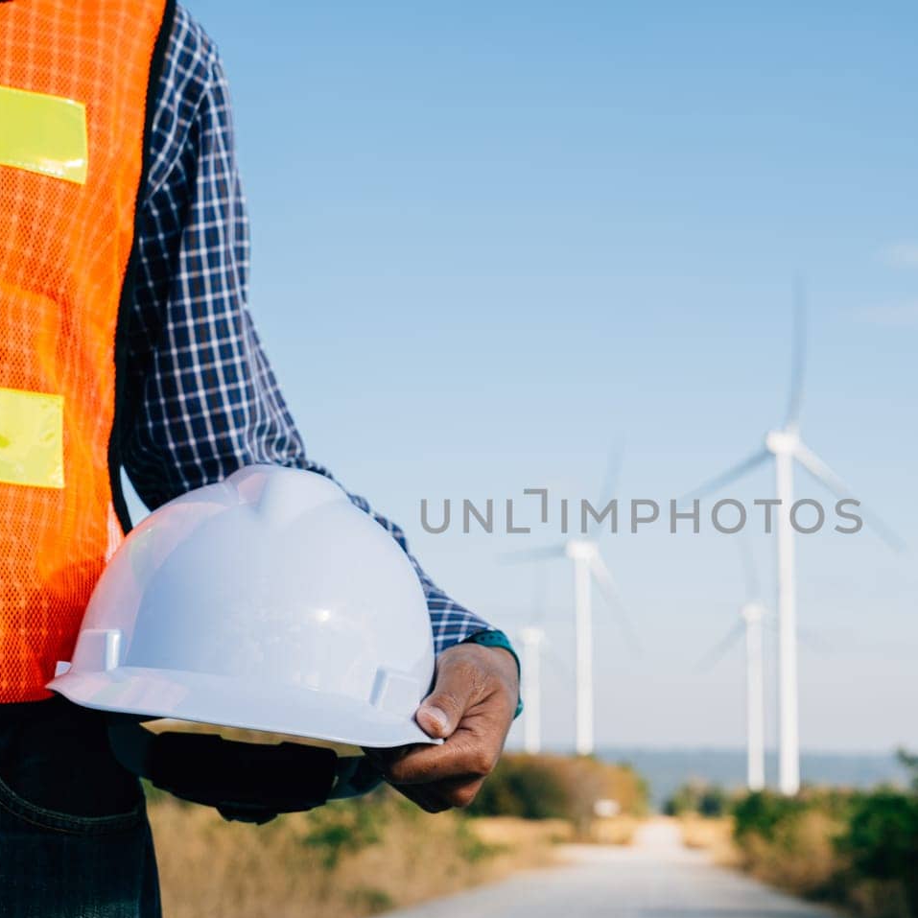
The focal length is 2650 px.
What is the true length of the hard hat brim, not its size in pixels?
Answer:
Looks like 0.28 m.
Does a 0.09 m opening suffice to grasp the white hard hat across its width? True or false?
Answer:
False
